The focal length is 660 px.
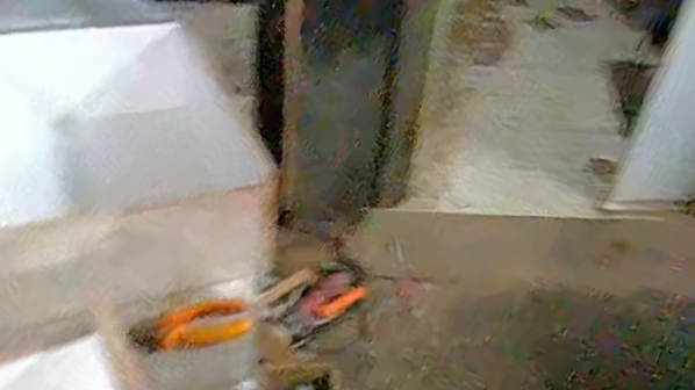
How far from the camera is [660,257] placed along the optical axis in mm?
357

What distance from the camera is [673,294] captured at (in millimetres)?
361

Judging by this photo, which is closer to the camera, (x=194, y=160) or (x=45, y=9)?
(x=194, y=160)

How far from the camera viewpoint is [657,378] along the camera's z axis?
0.382 m

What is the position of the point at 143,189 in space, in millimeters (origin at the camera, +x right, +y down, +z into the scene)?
(-347, -9, 1118)

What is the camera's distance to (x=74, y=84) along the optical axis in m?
1.014

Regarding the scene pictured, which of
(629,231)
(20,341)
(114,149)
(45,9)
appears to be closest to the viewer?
(629,231)

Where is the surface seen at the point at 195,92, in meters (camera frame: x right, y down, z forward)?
(-0.237, -0.161, 1.027)

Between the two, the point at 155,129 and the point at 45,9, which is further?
the point at 45,9

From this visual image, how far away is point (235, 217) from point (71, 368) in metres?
0.238

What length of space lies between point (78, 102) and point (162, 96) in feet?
0.430

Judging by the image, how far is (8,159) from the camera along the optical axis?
104.1 cm

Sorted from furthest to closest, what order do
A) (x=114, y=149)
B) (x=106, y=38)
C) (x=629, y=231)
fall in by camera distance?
(x=114, y=149), (x=106, y=38), (x=629, y=231)

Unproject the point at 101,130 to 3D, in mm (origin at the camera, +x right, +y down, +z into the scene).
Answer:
(-397, -104, 1061)

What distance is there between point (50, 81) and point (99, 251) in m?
0.392

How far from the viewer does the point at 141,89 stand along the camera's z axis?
102.6 cm

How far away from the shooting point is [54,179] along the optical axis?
107.6 cm

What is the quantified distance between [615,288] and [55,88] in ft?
2.965

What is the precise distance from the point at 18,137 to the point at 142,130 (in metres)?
0.189

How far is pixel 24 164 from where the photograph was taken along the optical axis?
3.449ft

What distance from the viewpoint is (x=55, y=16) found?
4.947 ft

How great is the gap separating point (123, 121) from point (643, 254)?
88.3cm

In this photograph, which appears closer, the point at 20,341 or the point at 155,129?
the point at 20,341
